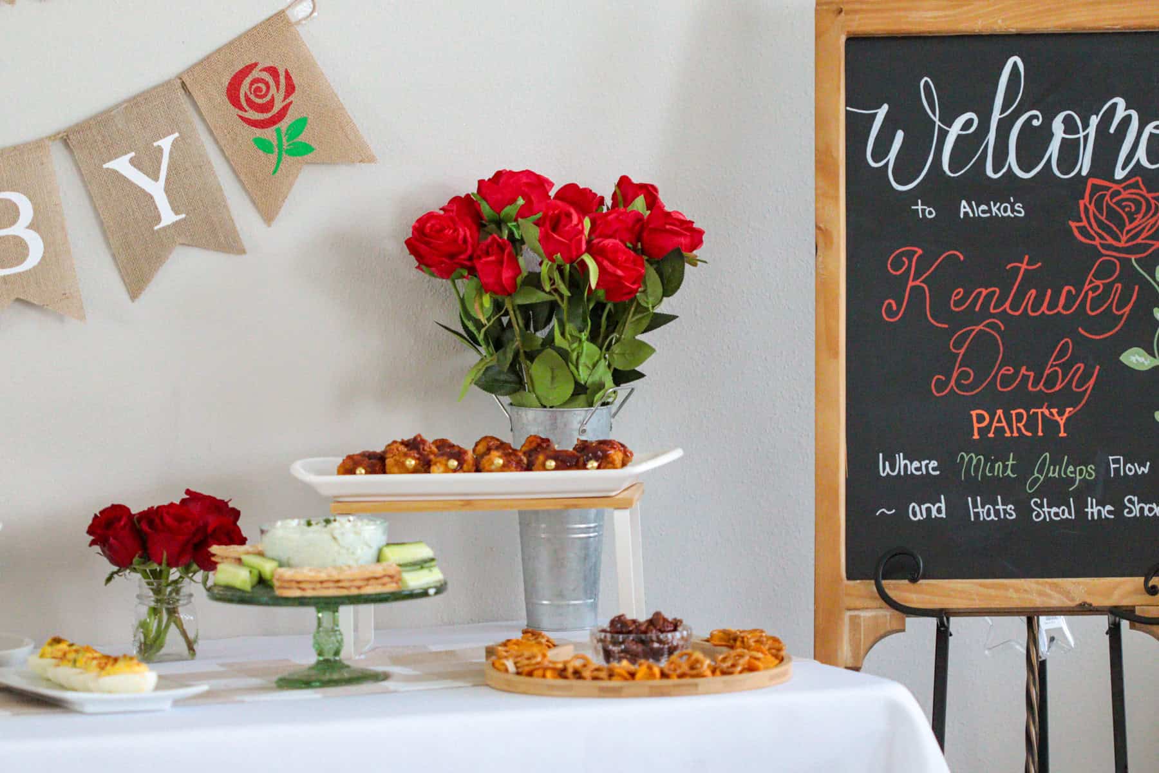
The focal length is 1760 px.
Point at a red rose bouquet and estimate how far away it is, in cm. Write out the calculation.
Location: (556, 283)
Edges: (417, 267), (679, 285)
Size in pixels = √((679 - 417)² + (285 - 267)²) = 263 px
Physical size ≈ 29.1 cm
Depth = focal length × physical size / size in pixels = 1760 × 29.1 / 263 = 194.7 cm
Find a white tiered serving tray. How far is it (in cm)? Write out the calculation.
Location: (474, 480)
Edges: (301, 480), (683, 452)
Size in pixels = √((683 - 301)² + (480 - 452)²) = 383 px
Physical size ≈ 39.5 cm
Depth = focal length × physical size / size in pixels = 1760 × 39.5 / 383 = 181.5 cm
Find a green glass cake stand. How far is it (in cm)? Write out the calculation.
Location: (324, 630)
Edges: (207, 594), (445, 591)
Size in pixels = √((445 - 207)² + (594 - 591)²) = 238 px
Physical size ≈ 23.1 cm
Depth = focal length × physical size / size in pixels = 1760 × 23.1 / 238 = 170.8 cm
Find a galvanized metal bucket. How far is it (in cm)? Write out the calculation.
Location: (562, 531)
Edges: (557, 629), (567, 408)
Size in pixels = √((567 - 557)² + (629 - 408)²) = 221 px
Physical size ≈ 24.4 cm
Depth = focal length × physical size / size in pixels = 1760 × 24.4 / 221 = 194.3 cm
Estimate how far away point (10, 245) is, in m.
1.98
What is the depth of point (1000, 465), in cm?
197.9
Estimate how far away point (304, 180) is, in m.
2.06
